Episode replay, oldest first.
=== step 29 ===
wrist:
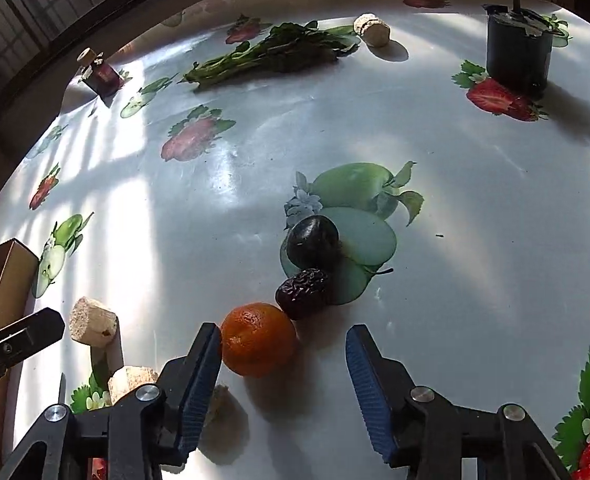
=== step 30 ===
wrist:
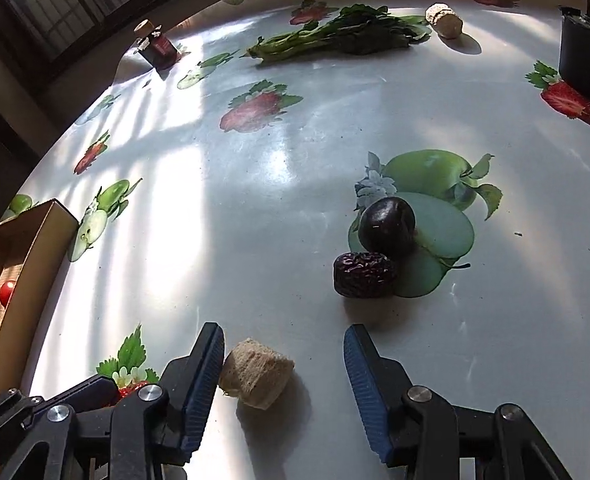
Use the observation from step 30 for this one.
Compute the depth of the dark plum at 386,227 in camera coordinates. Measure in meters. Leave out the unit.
0.128
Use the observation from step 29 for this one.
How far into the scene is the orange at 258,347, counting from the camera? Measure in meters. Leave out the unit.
0.119
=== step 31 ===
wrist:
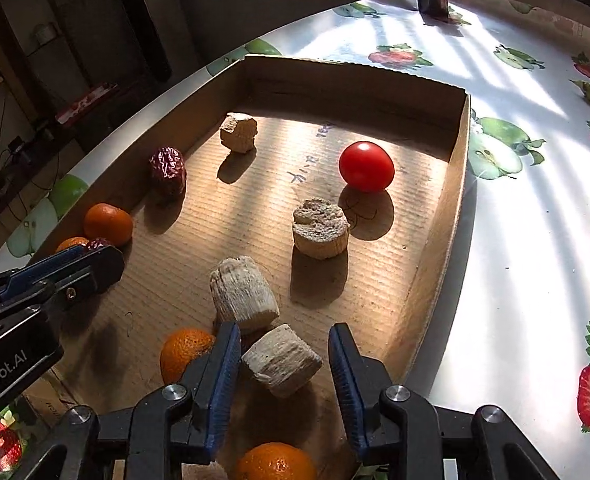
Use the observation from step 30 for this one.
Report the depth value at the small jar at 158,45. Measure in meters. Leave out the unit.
0.464
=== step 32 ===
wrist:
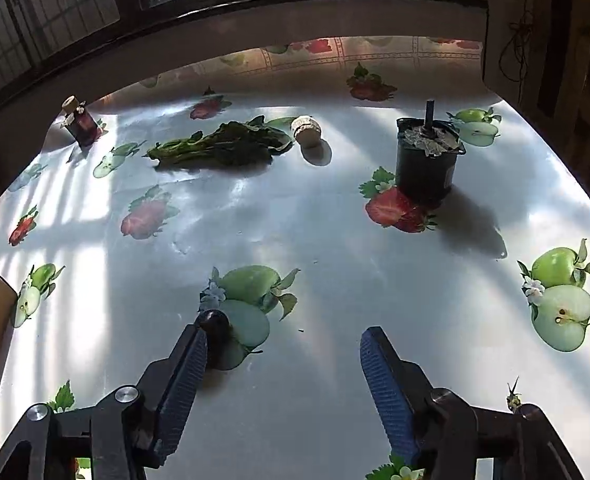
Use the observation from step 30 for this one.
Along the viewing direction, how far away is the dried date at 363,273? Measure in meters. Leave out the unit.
0.124
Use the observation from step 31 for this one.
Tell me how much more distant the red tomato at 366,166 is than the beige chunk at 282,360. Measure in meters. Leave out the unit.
0.057
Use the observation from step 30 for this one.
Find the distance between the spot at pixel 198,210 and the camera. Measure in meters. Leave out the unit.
0.203
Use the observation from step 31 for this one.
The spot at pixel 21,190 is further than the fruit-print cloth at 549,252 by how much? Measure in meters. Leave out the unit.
0.951
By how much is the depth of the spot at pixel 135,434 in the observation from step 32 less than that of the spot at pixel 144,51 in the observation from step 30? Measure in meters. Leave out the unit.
0.407
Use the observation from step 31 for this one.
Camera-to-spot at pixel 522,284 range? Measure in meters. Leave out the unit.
0.142
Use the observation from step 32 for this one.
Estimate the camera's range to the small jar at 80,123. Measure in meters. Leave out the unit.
0.507
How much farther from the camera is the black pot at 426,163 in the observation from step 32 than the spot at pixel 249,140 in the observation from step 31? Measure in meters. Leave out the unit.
0.035
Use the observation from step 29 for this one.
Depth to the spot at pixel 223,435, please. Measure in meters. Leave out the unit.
0.125
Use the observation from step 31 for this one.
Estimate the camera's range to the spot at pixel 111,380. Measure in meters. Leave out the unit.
0.139
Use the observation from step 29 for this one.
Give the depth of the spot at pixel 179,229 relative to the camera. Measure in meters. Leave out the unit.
0.204
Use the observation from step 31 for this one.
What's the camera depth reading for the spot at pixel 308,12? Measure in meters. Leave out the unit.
1.229
